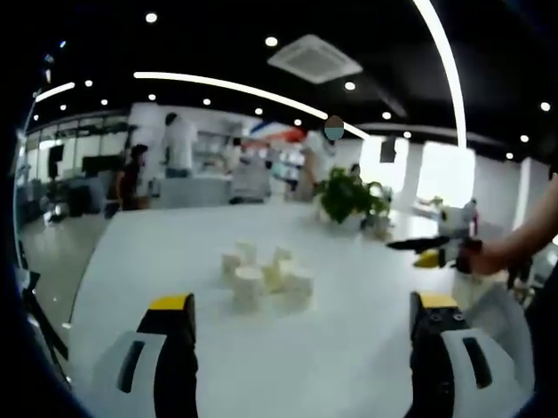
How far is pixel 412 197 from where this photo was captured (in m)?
4.30

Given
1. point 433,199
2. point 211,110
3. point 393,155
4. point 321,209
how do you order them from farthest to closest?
point 211,110, point 433,199, point 393,155, point 321,209

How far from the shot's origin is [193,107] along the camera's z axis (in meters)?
4.05

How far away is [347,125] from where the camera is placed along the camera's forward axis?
16.595 ft

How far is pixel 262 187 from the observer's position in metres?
3.13

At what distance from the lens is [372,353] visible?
0.729 ft

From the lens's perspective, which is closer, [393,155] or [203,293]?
[203,293]

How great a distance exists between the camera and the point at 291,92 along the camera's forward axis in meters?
3.84

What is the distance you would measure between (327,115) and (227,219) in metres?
4.50

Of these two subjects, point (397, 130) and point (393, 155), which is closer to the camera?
point (393, 155)

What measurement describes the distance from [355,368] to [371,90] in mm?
4139

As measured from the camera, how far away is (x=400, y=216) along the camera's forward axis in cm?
149.9

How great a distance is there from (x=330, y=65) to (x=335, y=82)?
1428mm

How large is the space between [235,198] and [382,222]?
2.47 metres

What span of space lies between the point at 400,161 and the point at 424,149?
849 mm

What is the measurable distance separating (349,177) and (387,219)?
0.28 m

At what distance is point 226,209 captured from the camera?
1.10m

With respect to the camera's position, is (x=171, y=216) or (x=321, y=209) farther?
(x=321, y=209)

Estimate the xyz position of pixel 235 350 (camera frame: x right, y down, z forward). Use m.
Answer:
(-0.074, 0.221, 0.231)

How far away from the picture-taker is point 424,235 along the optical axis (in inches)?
37.77

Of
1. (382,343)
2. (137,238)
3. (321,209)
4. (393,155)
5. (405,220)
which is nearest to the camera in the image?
(382,343)

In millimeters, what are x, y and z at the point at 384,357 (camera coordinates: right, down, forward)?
(172, 253, 209)

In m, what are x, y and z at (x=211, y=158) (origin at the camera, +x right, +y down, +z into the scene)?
(-1.792, -1.336, 4.677)
